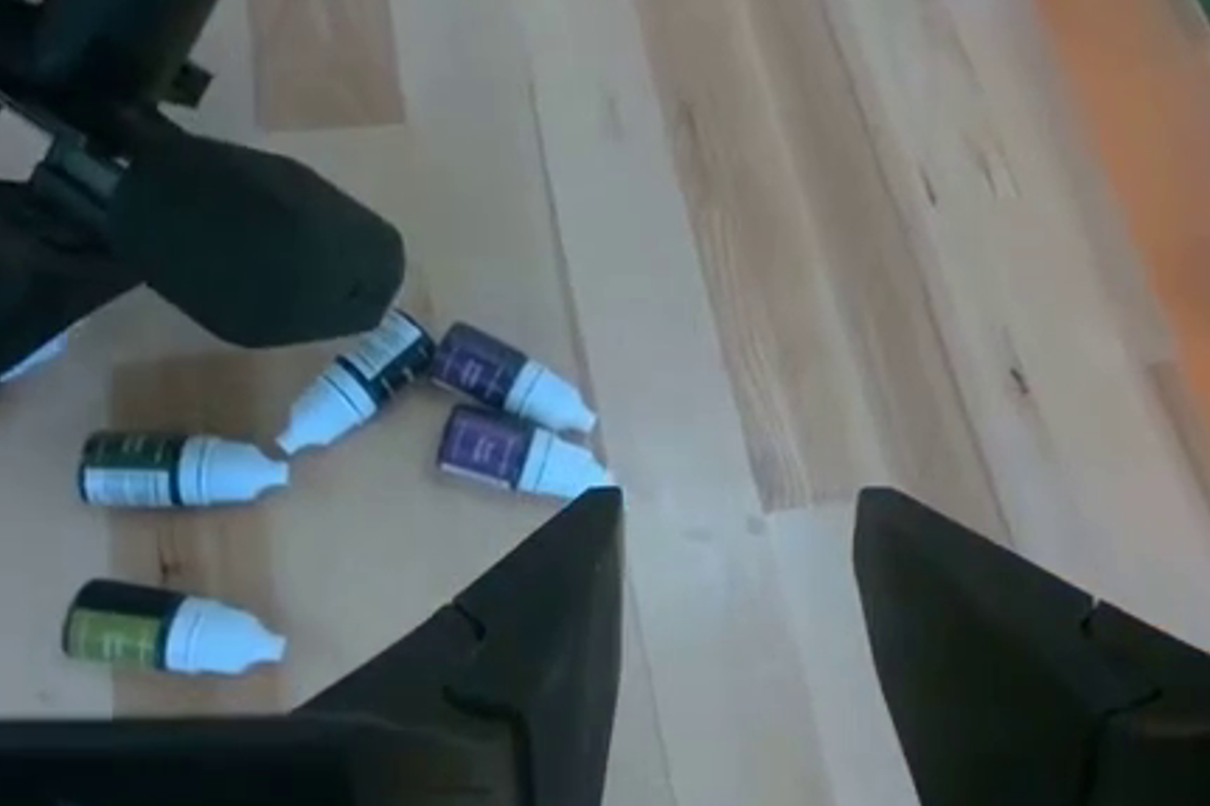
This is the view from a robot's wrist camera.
Query: How much jaw opening does the small dark food coloring bottle at pixel (136, 627) require? [inches] Reply in plain English.
Result: Something like 0.7 inches.
